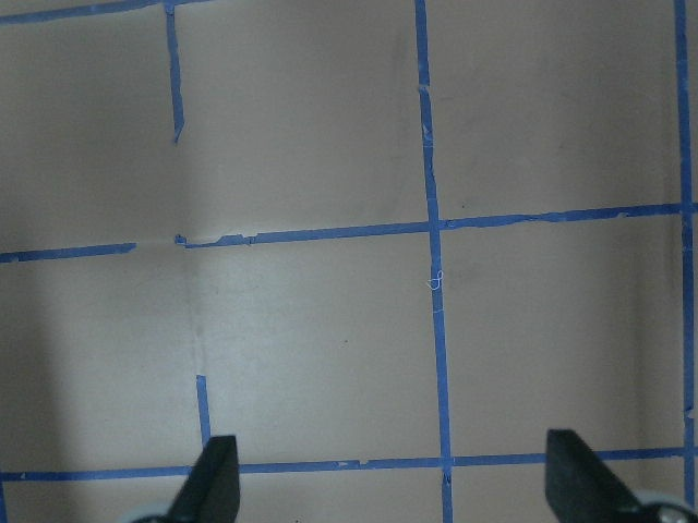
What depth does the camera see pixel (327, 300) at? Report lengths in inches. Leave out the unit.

20.1

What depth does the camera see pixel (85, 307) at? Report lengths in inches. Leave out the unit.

20.8

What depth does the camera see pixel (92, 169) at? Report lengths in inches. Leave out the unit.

20.3

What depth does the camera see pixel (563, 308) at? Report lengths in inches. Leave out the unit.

19.5

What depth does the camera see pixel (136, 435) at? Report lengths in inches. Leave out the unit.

21.1

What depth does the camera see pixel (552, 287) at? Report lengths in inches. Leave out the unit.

19.5

